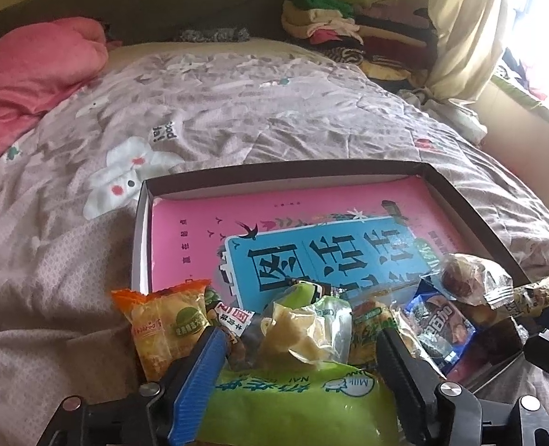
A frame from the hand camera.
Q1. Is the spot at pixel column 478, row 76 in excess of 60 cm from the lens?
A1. Yes

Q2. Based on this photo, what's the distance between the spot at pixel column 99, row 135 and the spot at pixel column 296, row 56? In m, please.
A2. Approx. 0.918 m

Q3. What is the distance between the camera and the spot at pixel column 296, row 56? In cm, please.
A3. Approx. 101.1 cm

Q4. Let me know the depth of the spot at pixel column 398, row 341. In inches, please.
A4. Approx. 3.5 in

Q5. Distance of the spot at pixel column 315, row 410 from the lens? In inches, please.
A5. Approx. 3.3 in

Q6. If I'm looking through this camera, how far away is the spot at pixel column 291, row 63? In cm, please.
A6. Approx. 80.0 cm

